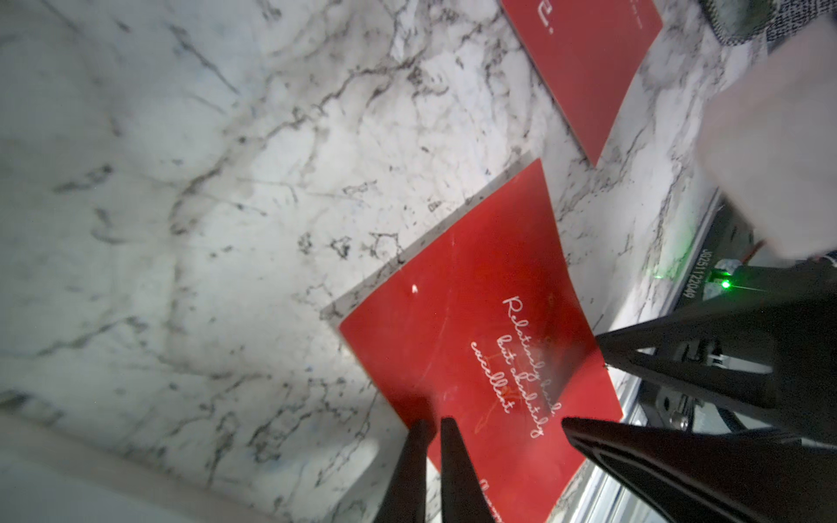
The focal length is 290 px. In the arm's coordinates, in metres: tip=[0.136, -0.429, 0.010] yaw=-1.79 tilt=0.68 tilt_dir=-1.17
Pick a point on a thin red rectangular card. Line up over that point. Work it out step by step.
Thin red rectangular card: at (469, 338)
Spot straight below the gripper: (428, 432)
Offset right in the picture ~ 0.012 m
Offset up in the picture ~ 0.028 m
Picture right, in the arm's axes = (cos(yaw), sin(yaw)) = (cos(-1.79), sin(-1.79)) = (-0.217, -0.976)
Picture up, in the arm's axes = (-sin(yaw), cos(yaw)) = (0.976, -0.217)
Move = offset right * picture right + offset up * picture up = 0.012 * (-0.217, -0.976) + 0.028 * (0.976, -0.217) = (0.025, -0.018) m
Target = tip + move = (0.136, -0.429) + (0.025, -0.018) = (0.161, -0.447) m
Length of the move = sqrt(0.025**2 + (-0.018)**2) = 0.031 m
Lined up before moving (within 0.02 m)? 0.031 >= 0.02, so no
